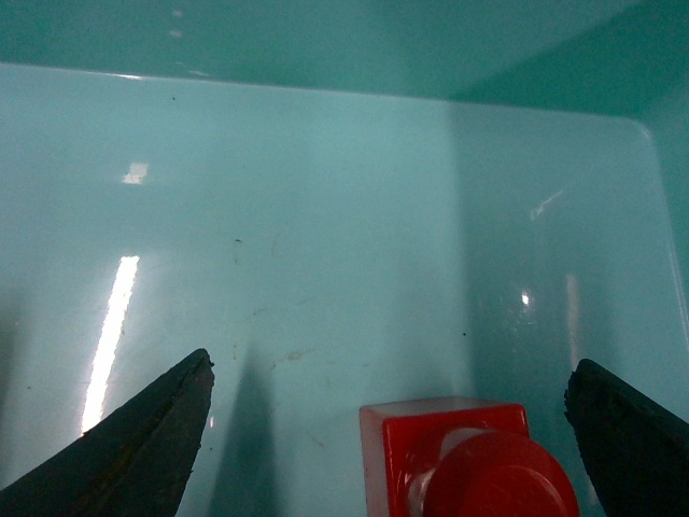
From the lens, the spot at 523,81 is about 13.6 cm away.
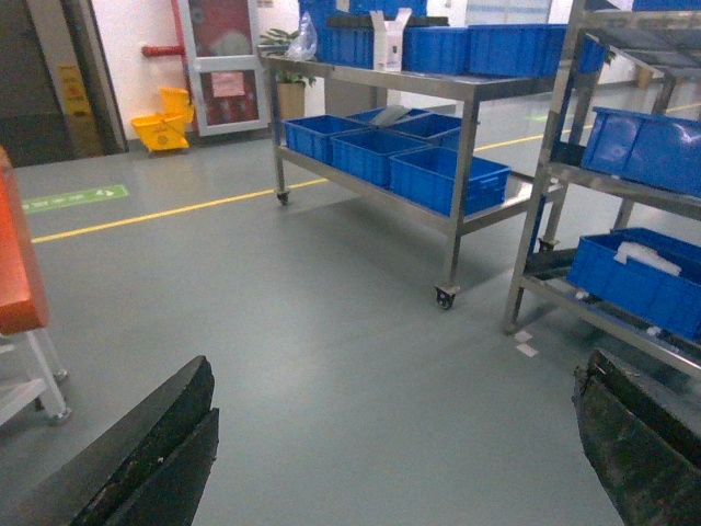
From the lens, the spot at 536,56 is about 156.2 cm away.
